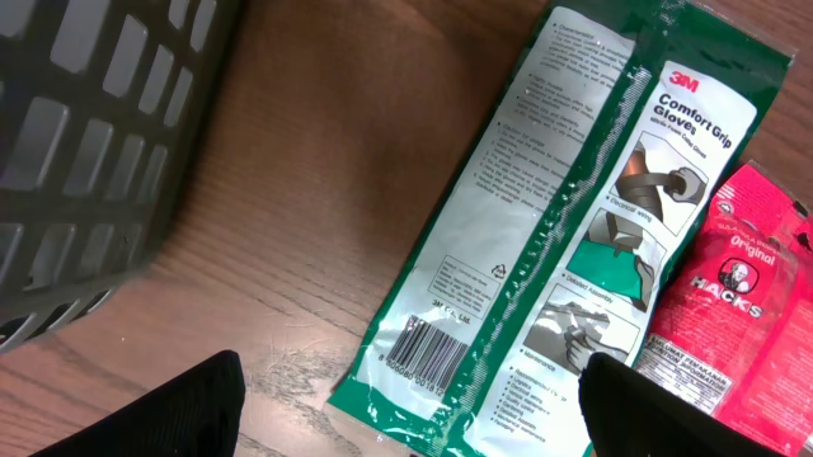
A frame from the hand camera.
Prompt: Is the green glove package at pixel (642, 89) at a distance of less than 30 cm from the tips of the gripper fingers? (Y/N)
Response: Y

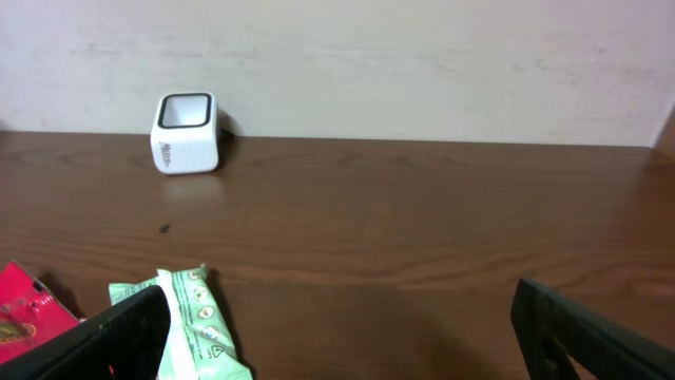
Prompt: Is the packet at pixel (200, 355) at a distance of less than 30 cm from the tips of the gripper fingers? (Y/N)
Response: Y

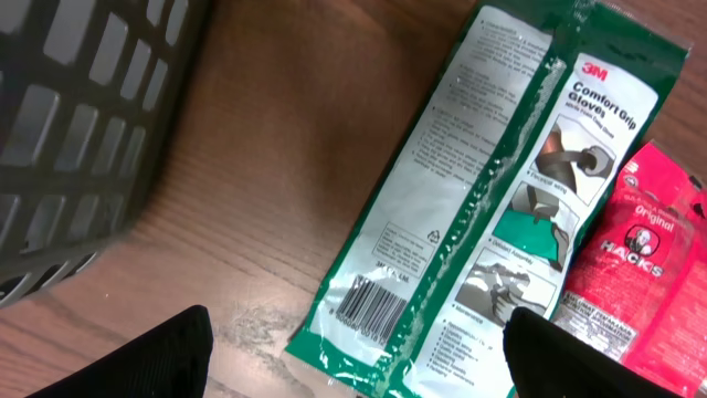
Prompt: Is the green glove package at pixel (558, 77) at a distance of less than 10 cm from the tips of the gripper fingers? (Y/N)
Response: N

